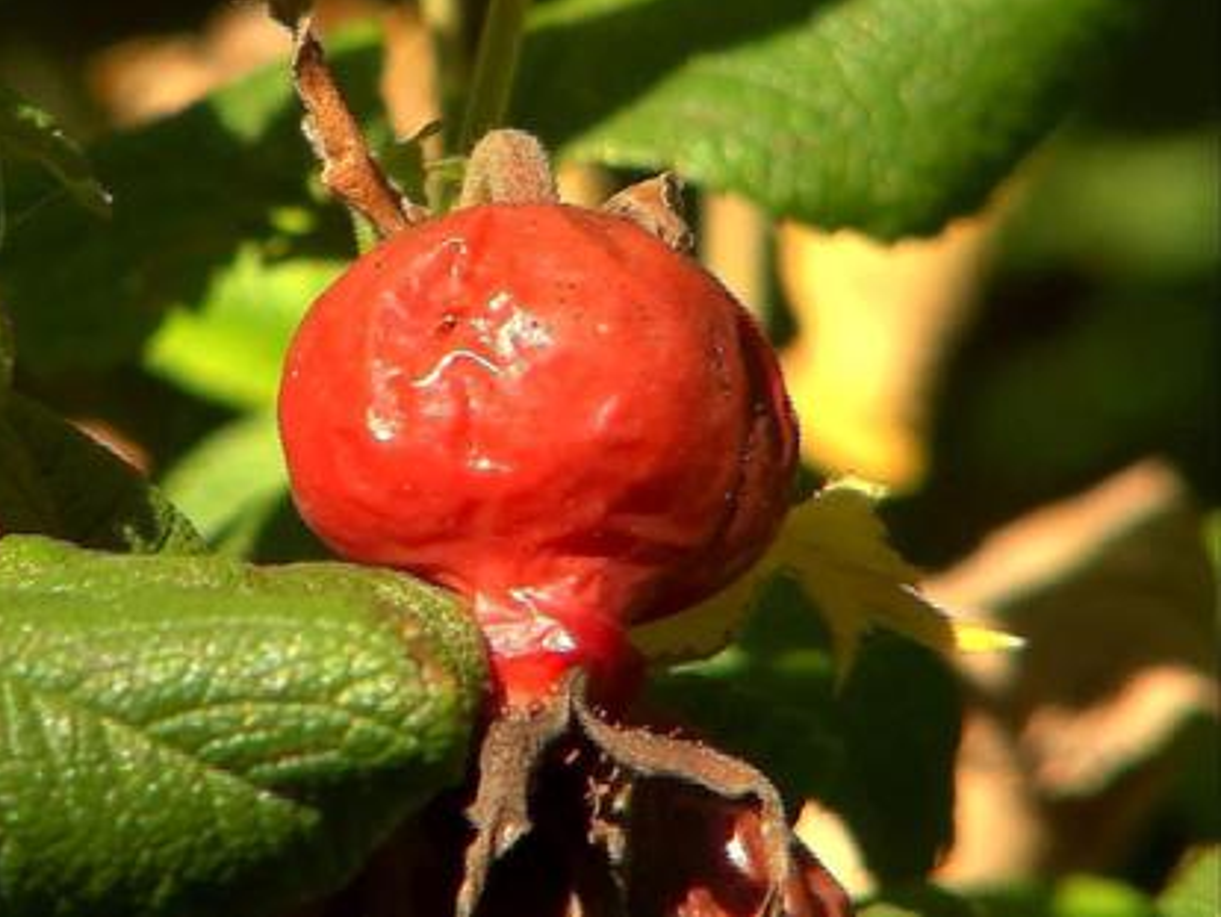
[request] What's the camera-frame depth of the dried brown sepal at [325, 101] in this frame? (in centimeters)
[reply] 25.3 cm
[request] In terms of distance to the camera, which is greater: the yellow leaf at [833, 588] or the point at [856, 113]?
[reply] the point at [856, 113]
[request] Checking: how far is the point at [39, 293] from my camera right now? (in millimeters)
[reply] 323 mm
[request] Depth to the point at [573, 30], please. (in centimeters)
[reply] 32.7 cm
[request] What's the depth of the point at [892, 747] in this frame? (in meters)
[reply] 0.317 m
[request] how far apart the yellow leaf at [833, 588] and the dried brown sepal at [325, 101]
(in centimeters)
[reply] 3.8 cm
